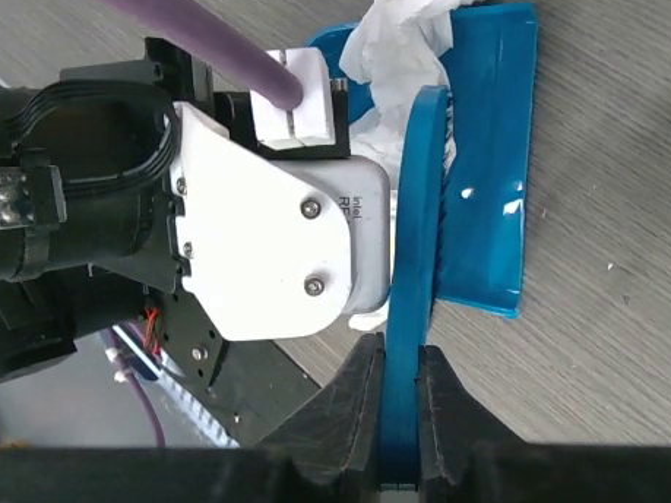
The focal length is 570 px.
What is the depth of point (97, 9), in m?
0.368
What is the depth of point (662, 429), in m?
0.239
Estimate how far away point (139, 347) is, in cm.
46.3
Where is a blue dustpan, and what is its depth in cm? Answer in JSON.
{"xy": [491, 57], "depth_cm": 22.9}
